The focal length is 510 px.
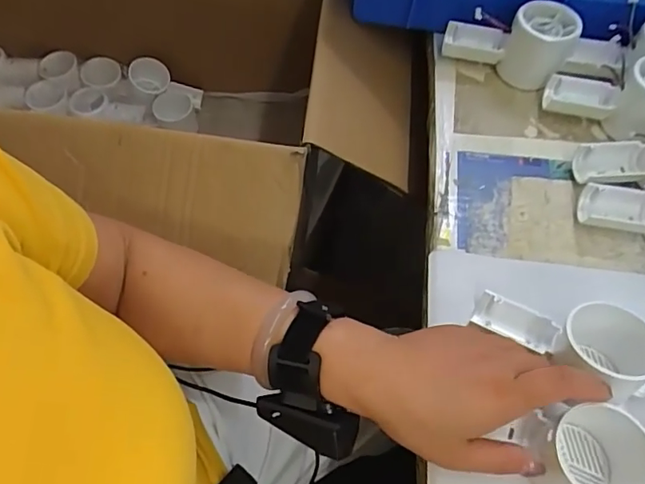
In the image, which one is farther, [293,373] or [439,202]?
[439,202]

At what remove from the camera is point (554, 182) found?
0.469 metres

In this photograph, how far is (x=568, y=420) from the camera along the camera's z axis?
35.6 cm

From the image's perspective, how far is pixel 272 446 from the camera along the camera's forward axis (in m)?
0.515

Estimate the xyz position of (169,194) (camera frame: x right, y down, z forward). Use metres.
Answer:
(-0.138, -0.042, 0.454)

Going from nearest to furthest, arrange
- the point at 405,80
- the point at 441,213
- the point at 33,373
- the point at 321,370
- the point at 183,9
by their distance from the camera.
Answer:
the point at 33,373 → the point at 321,370 → the point at 441,213 → the point at 405,80 → the point at 183,9

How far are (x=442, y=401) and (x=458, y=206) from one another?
0.672ft

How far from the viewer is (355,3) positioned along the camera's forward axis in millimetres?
543

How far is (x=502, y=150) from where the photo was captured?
483 mm

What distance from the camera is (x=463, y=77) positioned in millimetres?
521

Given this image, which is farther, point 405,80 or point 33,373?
point 405,80

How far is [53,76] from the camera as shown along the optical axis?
0.758 m

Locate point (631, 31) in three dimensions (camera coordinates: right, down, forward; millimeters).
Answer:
(285, -193, 499)

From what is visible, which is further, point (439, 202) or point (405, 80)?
point (405, 80)

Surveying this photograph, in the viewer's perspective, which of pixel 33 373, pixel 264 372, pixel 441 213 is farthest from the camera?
pixel 441 213

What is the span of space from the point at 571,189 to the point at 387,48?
0.847 feet

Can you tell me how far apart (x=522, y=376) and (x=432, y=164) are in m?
0.228

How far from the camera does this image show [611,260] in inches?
17.06

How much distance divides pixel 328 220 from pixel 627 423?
545 mm

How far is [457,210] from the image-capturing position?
1.462ft

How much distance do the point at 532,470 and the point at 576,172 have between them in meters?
0.276

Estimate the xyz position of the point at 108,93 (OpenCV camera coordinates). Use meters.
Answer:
(-0.332, -0.228, 0.784)

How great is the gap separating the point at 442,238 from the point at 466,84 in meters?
0.179
